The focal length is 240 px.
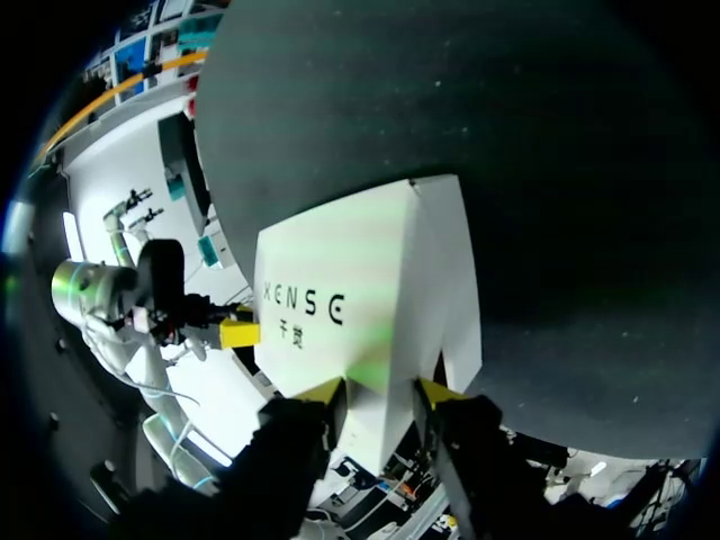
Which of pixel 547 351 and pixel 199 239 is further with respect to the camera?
pixel 199 239

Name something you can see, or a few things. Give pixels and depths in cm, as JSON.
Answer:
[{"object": "box", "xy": [360, 293], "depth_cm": 10.0}]

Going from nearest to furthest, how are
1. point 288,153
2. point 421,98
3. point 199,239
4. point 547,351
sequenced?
point 421,98 < point 547,351 < point 288,153 < point 199,239

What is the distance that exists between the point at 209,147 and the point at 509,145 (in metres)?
0.617

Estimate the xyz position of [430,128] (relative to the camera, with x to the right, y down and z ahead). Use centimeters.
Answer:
(2.9, -8.5, 10.2)

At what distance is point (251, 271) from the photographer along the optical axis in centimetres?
53.8

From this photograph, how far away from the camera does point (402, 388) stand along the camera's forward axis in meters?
0.097

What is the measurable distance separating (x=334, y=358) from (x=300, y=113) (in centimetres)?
19.6

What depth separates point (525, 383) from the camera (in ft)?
0.458

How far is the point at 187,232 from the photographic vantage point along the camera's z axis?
6.813 feet

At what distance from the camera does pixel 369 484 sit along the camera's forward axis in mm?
2233

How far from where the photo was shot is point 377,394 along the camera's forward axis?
3.75 inches

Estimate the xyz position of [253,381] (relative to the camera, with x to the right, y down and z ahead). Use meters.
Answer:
(-1.795, 1.374, 2.933)

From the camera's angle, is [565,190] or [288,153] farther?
[288,153]

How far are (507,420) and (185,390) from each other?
371.7cm

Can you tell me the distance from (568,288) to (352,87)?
0.177 metres

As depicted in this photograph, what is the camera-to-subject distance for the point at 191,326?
0.178 meters

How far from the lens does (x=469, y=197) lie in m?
0.110
